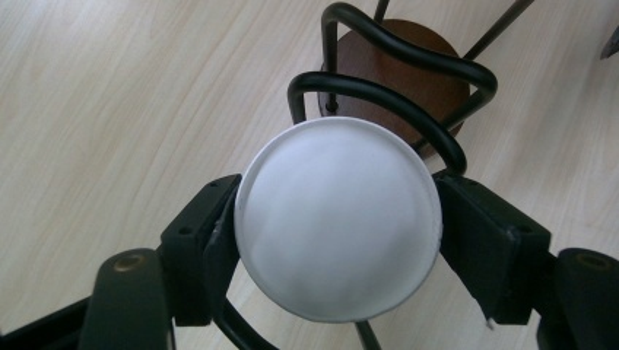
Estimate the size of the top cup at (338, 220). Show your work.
Actual span ≈ 5.4 cm
Endpoints: (234, 220), (441, 220)
Apparent span = 441 − 234 = 207 px
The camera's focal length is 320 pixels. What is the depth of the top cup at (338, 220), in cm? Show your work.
Depth = focal length × actual span ÷ apparent span = 320 × 5.4 ÷ 207 = 8.3 cm
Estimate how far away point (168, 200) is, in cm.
22.8
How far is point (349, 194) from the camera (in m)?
0.083
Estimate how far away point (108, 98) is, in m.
0.239
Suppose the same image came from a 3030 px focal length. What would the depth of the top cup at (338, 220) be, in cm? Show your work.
Depth = focal length × actual span ÷ apparent span = 3030 × 5.4 ÷ 207 = 79.0 cm
